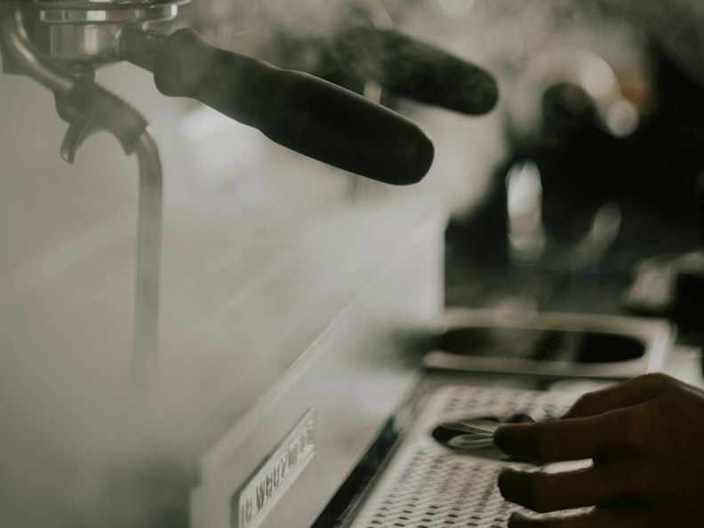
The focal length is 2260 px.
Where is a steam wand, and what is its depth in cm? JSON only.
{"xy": [132, 140], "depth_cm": 101.3}
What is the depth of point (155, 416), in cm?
104.1
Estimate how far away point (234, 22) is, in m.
1.247
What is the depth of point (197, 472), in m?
0.975
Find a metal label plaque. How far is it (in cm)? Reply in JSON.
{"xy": [272, 479], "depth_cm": 108.2}
